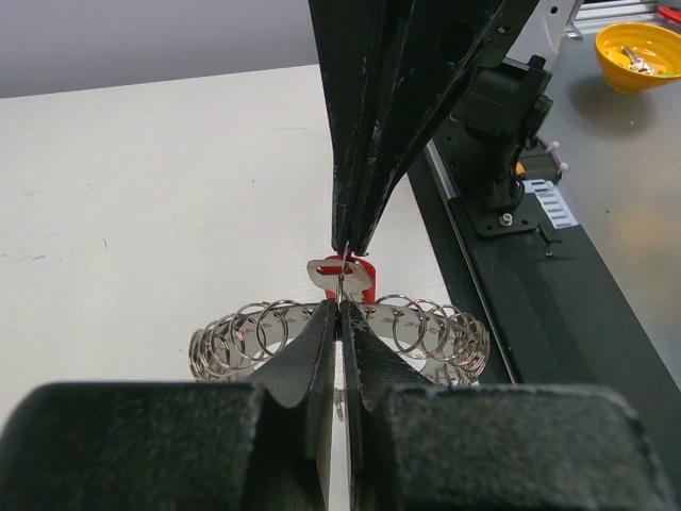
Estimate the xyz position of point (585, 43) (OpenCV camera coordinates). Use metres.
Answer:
(0.375, -0.339, 0.639)

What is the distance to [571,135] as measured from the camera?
528 millimetres

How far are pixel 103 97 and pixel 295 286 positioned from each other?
42.9cm

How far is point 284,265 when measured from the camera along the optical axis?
0.431 meters

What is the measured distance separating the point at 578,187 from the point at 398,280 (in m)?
0.249

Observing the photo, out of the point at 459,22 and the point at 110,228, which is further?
the point at 110,228

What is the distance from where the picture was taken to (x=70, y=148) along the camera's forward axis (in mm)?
532

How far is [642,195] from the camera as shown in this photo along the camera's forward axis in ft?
1.553

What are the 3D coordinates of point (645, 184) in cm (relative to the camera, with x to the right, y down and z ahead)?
(35.3, -9.0, 48.2)

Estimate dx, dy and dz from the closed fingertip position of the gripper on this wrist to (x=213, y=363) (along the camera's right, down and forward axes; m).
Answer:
(-0.055, 0.027, 0.030)

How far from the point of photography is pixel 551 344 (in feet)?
1.236

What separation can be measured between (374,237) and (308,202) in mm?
88

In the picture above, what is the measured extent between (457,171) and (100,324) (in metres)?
0.408

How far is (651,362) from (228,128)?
533 mm

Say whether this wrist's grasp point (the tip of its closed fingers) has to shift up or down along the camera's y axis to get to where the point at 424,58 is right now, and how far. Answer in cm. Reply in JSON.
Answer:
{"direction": "up", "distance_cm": 6.7}

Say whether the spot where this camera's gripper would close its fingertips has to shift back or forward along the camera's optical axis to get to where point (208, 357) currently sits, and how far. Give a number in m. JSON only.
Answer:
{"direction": "forward", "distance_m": 0.032}

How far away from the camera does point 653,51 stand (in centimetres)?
57.7

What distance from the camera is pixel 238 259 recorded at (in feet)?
1.430

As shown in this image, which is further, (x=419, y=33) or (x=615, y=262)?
(x=615, y=262)

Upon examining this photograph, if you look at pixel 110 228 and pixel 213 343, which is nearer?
pixel 213 343

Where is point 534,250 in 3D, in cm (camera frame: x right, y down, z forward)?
(19.9, -1.2, 43.2)

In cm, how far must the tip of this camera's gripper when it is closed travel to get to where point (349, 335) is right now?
4.2

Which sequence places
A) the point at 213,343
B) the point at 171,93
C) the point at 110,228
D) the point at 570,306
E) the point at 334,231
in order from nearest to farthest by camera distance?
the point at 334,231 < the point at 213,343 < the point at 570,306 < the point at 110,228 < the point at 171,93

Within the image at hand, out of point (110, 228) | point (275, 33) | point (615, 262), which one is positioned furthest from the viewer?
point (275, 33)

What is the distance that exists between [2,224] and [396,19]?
541 mm

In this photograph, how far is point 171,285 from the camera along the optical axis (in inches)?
16.49

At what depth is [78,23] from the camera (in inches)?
22.72
